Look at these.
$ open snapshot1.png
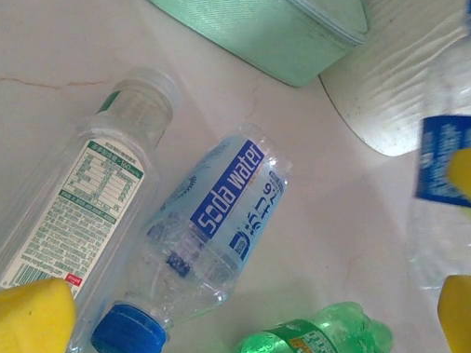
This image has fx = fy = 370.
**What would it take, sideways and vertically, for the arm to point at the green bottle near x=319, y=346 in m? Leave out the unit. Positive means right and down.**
(0.038, 0.117)

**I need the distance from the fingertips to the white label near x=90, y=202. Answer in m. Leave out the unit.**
0.096

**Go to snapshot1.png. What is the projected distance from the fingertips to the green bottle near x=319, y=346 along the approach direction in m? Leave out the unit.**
0.074

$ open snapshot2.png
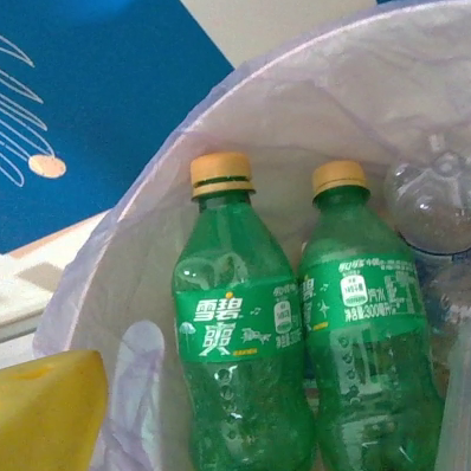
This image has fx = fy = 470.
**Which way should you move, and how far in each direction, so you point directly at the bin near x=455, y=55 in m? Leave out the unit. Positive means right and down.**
(0.068, -0.040)

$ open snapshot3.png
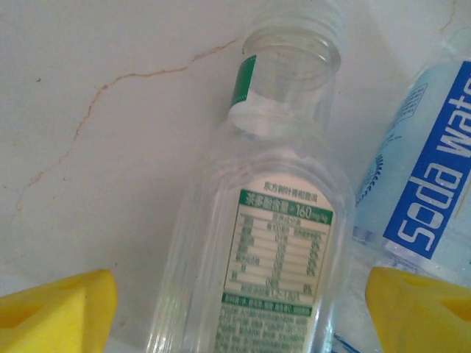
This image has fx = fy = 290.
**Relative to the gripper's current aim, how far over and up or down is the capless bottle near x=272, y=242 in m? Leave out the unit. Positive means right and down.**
(0.009, -0.021)

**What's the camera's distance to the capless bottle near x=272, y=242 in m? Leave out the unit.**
0.080

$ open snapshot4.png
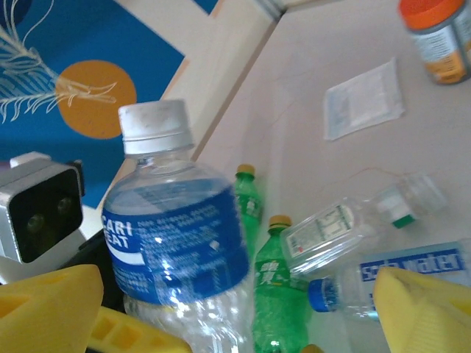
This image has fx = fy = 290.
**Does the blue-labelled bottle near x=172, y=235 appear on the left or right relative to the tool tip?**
left

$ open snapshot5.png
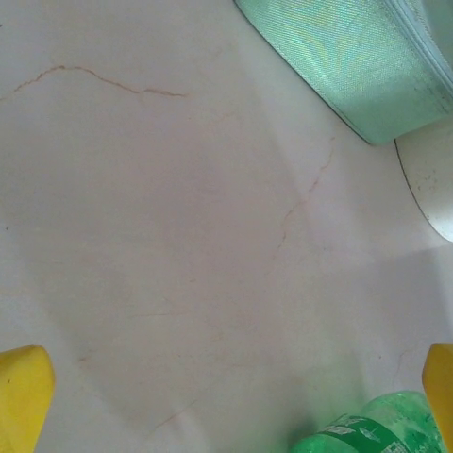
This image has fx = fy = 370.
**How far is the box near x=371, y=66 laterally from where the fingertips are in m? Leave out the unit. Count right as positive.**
0.102

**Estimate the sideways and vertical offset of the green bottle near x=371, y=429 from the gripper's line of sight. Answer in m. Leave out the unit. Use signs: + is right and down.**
(0.071, 0.105)

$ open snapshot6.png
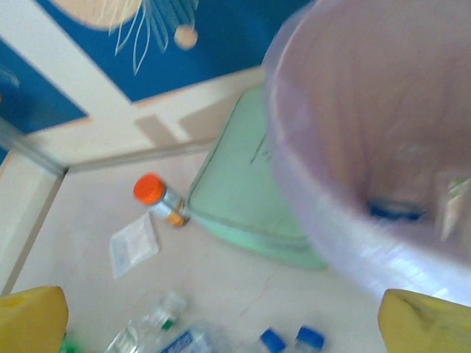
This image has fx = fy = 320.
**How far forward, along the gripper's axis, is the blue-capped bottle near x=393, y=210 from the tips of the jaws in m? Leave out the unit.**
0.224

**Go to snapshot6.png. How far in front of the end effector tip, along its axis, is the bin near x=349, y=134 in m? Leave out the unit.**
0.238

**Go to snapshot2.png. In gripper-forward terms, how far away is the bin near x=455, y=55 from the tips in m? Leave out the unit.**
0.149

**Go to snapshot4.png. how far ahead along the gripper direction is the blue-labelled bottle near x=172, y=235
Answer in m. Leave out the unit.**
0.024

